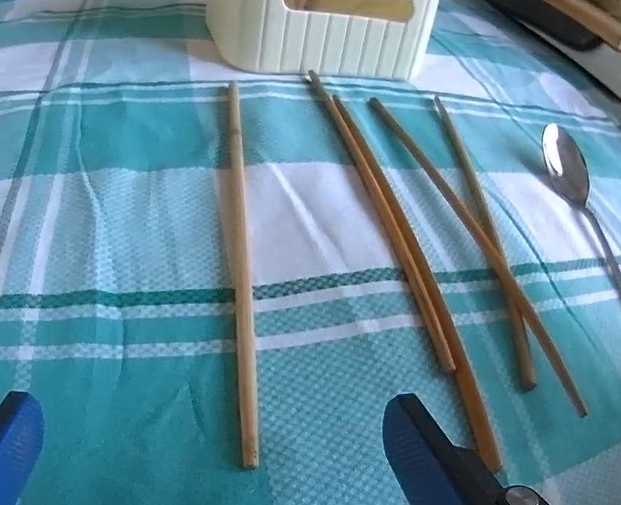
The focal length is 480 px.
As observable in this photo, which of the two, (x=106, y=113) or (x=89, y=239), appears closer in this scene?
(x=89, y=239)

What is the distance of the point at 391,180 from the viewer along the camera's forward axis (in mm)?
250

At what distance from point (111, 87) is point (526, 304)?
0.26m

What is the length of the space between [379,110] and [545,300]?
0.16m

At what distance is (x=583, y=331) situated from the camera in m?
0.20

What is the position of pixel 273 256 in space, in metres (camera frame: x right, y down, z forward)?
(-0.015, 0.002, 0.192)

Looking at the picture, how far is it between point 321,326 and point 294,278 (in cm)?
2.4

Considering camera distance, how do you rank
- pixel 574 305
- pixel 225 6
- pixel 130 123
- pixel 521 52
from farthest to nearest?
pixel 521 52 → pixel 225 6 → pixel 130 123 → pixel 574 305

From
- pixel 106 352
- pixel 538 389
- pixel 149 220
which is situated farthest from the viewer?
pixel 149 220

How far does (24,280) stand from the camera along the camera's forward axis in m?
0.16

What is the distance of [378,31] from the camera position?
316 mm

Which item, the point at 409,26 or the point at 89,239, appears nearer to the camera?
the point at 89,239

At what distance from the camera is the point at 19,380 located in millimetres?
129

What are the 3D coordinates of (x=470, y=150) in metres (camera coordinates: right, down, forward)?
(0.106, -0.065, 0.297)

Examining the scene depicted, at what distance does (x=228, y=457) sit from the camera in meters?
0.13

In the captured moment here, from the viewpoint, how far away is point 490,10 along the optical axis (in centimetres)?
66.7

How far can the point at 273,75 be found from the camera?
0.32 metres

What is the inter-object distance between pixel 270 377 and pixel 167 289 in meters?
0.05

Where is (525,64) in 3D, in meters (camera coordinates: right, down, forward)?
(0.249, -0.205, 0.471)

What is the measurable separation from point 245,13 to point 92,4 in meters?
0.21

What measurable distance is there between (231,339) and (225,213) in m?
0.07

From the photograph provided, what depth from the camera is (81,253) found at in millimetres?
172

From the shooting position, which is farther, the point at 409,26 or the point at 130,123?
the point at 409,26
